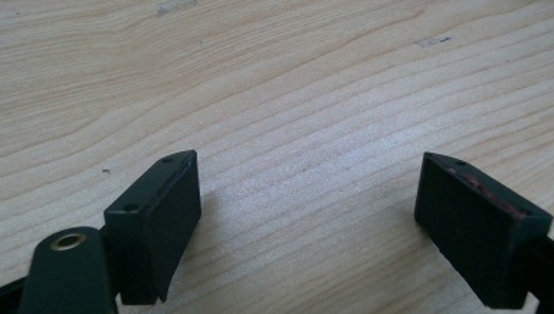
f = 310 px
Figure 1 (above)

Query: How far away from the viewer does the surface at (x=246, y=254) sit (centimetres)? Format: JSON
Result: {"estimate_cm": 10.0}
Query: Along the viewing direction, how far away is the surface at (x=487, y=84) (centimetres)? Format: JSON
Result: {"estimate_cm": 13.2}
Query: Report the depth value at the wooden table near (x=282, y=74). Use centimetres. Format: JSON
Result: {"estimate_cm": 13.5}
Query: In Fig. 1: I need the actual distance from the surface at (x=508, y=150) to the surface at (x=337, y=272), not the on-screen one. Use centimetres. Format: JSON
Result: {"estimate_cm": 8.1}
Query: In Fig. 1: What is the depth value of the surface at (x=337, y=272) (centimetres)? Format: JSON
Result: {"estimate_cm": 9.8}
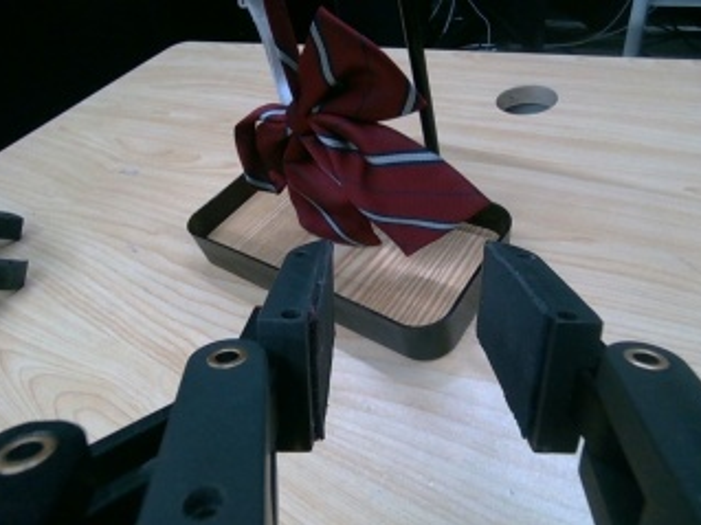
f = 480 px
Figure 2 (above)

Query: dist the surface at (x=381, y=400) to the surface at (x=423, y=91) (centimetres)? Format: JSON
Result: {"estimate_cm": 15.8}
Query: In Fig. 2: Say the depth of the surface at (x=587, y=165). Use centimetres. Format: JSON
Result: {"estimate_cm": 32.0}
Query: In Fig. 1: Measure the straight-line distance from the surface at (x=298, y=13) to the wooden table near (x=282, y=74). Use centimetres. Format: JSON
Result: {"estimate_cm": 4.0}
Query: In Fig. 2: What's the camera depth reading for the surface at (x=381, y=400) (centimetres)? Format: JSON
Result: {"estimate_cm": 23.4}
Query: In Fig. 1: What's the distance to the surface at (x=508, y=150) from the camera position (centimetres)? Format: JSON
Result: {"estimate_cm": 11.7}
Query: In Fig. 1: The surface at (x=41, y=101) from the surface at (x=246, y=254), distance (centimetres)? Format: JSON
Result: {"estimate_cm": 10.6}
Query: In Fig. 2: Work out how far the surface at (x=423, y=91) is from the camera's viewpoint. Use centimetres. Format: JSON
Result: {"estimate_cm": 24.3}
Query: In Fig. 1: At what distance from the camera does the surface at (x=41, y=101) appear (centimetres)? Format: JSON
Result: {"estimate_cm": 12.7}
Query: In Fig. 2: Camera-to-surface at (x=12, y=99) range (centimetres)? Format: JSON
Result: {"estimate_cm": 71.3}
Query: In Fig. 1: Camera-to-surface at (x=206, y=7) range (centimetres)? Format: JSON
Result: {"estimate_cm": 15.4}
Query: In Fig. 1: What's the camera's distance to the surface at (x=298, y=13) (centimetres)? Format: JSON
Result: {"estimate_cm": 15.3}
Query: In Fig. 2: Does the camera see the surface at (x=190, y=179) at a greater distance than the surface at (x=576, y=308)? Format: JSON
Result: {"estimate": true}
